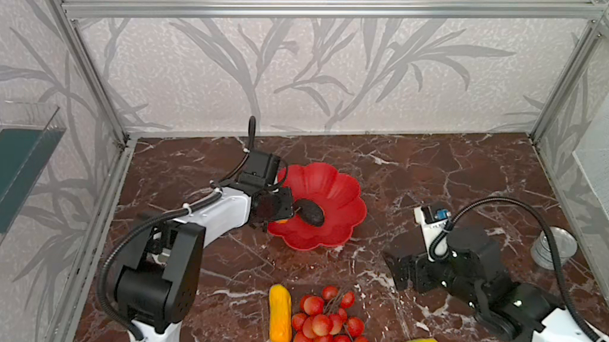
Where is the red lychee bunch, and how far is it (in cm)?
(324, 323), 81.1 cm
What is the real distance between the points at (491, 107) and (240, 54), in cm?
70.1
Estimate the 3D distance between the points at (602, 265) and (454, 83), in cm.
56.4
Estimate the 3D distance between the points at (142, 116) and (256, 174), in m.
0.568
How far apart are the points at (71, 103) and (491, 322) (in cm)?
100.3
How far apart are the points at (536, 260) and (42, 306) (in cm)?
108.0
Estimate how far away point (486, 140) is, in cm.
123.9
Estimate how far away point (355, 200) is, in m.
1.056
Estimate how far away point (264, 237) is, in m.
1.024
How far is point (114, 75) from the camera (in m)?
1.112
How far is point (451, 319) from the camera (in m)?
0.908
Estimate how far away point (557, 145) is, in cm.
121.3
